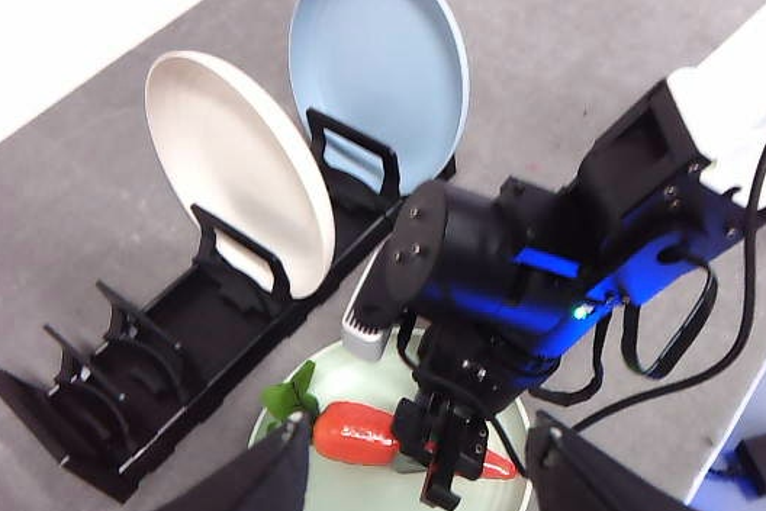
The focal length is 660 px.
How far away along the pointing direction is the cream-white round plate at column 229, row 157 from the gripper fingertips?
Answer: 0.412 metres.
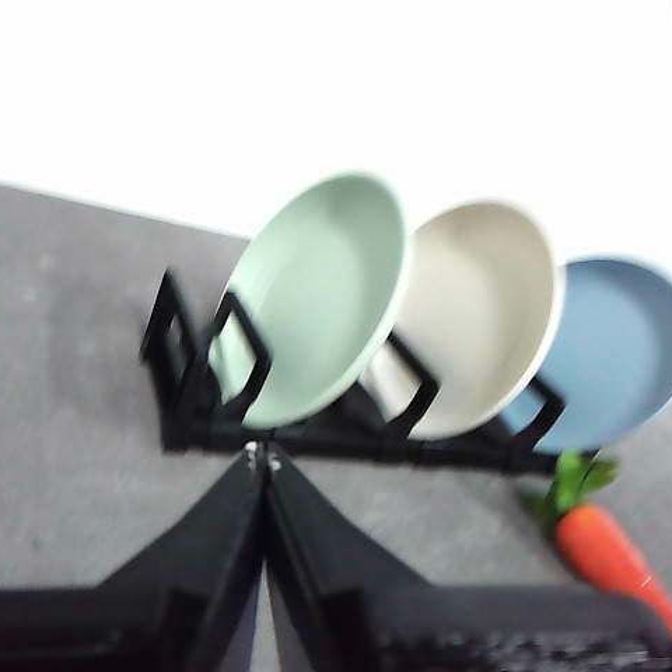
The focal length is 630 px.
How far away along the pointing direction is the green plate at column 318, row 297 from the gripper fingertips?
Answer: 0.352 metres.
